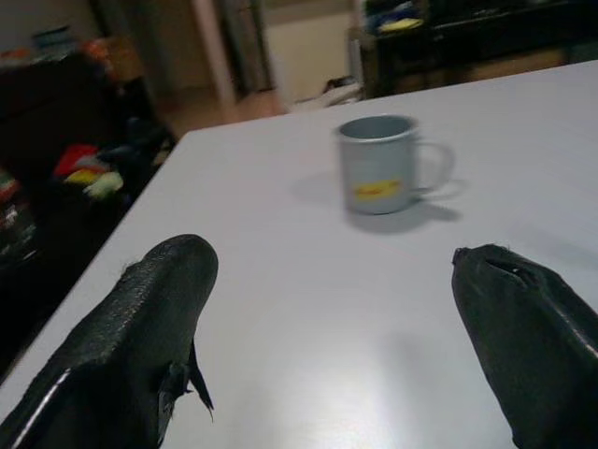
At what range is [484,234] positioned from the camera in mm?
321

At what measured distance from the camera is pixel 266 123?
29.27 inches

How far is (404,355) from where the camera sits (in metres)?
0.228

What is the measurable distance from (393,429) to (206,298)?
14.5cm

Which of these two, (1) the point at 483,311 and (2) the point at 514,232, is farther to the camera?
(2) the point at 514,232

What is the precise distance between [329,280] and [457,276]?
20.6 centimetres

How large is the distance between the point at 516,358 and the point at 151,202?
1.577 feet

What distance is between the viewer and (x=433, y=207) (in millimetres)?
369

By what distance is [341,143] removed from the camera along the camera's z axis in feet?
1.141

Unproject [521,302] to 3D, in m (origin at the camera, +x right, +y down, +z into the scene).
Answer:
(0.042, 0.015, 0.072)

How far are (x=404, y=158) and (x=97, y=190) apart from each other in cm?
104.9

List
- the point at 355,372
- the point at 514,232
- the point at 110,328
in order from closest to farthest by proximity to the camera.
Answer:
the point at 110,328, the point at 355,372, the point at 514,232

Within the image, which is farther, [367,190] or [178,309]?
[367,190]

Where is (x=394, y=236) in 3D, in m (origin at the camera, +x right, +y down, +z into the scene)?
(0.082, 0.010, 0.338)

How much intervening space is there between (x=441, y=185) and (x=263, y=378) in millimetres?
278

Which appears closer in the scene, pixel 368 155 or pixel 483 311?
pixel 483 311

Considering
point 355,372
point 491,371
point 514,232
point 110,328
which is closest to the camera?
point 110,328

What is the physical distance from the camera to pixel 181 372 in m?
0.076

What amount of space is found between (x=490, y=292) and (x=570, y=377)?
0.023 meters

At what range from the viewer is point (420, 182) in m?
0.414

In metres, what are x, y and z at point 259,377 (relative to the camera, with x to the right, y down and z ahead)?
(-0.026, 0.093, 0.230)

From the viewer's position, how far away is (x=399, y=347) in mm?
234

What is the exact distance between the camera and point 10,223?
1.131 m
